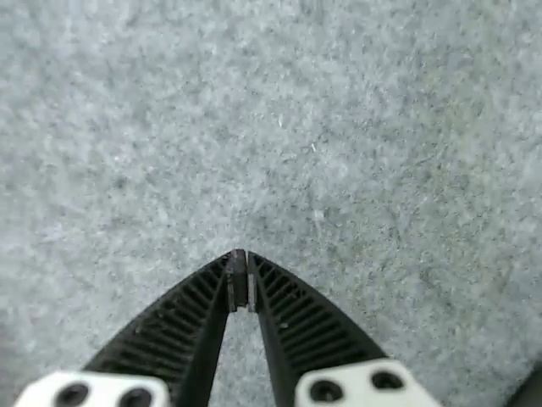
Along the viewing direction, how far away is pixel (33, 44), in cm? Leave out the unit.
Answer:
11.6
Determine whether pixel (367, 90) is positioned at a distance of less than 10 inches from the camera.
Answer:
yes
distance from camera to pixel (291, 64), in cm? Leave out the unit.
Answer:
12.5
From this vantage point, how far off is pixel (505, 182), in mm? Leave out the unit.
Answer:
140
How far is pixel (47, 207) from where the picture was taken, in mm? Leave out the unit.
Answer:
121
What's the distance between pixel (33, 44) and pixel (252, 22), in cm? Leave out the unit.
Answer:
6.7
